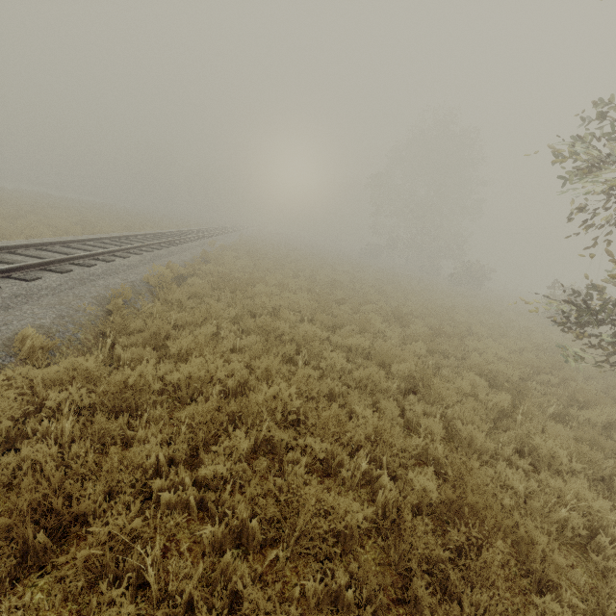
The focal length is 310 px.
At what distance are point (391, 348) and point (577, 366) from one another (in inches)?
327

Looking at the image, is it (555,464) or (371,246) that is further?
(371,246)

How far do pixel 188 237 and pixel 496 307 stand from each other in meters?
20.9

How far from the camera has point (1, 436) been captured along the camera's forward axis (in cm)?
337

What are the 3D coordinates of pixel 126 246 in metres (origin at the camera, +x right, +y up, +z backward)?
(-6.82, 2.30, -11.58)

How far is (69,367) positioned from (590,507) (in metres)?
7.12

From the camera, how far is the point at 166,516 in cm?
307

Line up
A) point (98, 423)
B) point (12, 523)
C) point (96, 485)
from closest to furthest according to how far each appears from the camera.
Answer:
1. point (12, 523)
2. point (96, 485)
3. point (98, 423)

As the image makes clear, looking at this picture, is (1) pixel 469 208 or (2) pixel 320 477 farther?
(1) pixel 469 208

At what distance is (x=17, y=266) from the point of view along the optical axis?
6730 mm

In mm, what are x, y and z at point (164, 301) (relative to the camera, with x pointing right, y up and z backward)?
(-3993, 174, -8547)

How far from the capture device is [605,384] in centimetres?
925

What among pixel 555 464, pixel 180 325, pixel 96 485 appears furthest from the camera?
pixel 180 325

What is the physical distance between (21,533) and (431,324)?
12310 millimetres

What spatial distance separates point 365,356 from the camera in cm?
821

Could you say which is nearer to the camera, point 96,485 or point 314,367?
point 96,485

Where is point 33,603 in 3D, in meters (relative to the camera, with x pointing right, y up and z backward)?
(-2.01, -2.16, -2.25)

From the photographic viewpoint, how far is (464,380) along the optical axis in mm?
6641

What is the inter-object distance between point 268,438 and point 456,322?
1114 cm

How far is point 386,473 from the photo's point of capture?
3.81 metres

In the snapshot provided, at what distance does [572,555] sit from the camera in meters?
3.62

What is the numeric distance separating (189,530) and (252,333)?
490 cm
